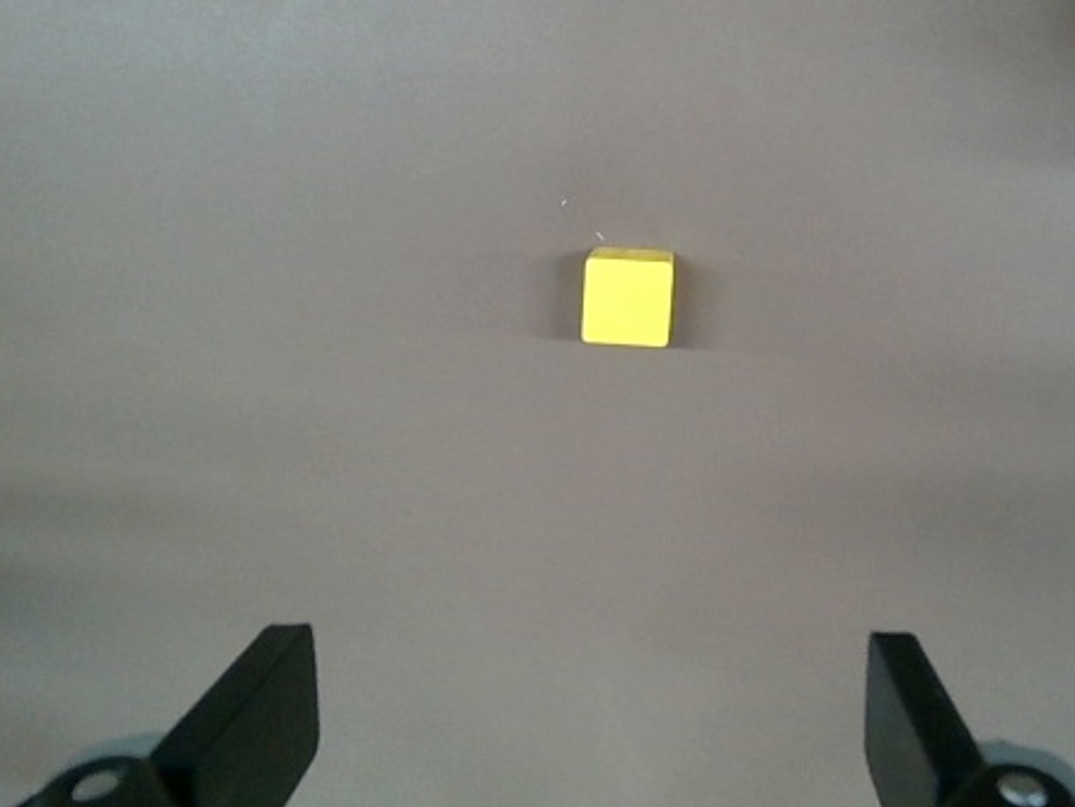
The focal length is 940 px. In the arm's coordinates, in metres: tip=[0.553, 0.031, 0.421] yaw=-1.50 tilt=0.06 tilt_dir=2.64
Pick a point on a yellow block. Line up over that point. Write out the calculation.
Yellow block: at (625, 308)
Where the gripper would land: (659, 308)
Gap right in the picture ≈ -0.019 m
Gap up in the picture ≈ -0.001 m
Picture right, in the arm's axes = (cos(yaw), sin(yaw)) = (cos(-1.50), sin(-1.50)) = (0.071, -0.997)
Picture up, in the arm's axes = (-sin(yaw), cos(yaw)) = (0.997, 0.071)
Move = gap right * picture right + gap up * picture up = -0.019 * (0.071, -0.997) + (-0.001) * (0.997, 0.071) = (-0.002, 0.019) m
Target = tip + move = (0.553, 0.031) + (-0.002, 0.019) = (0.551, 0.050) m
Distance to move = sqrt((-0.002)^2 + 0.019^2) = 0.019 m
Lined up to begin with (within 0.02 m)? 0.019 < 0.02, so yes
